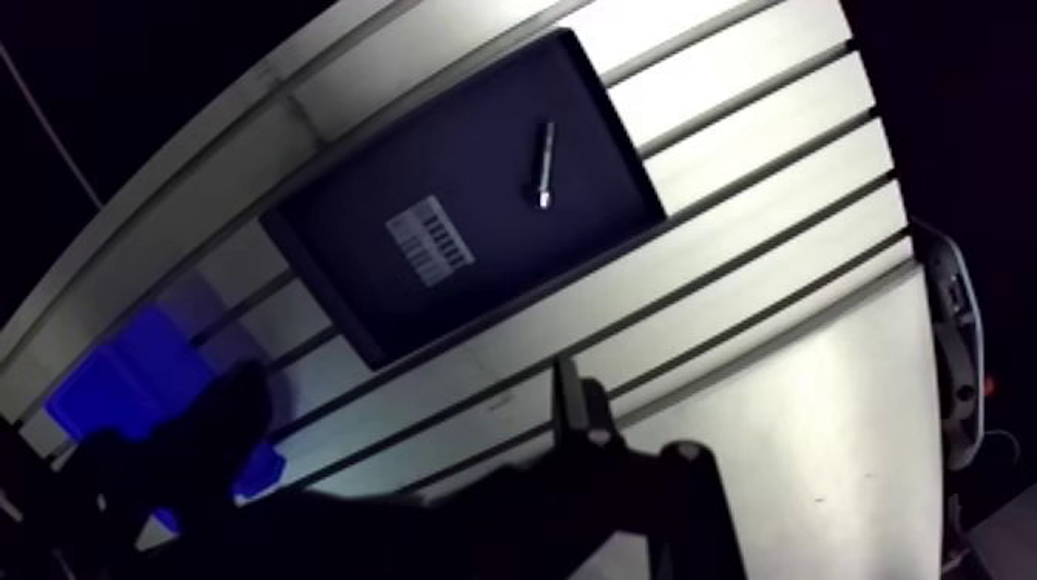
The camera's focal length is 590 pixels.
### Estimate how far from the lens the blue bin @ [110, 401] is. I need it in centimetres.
approximately 39.5 centimetres

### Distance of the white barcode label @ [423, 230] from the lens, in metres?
approximately 0.358 metres

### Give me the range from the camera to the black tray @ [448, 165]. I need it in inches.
approximately 13.4 inches

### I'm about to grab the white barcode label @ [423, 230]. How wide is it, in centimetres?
approximately 3.5 centimetres

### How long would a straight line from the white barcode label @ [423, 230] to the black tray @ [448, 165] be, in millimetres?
approximately 44 millimetres

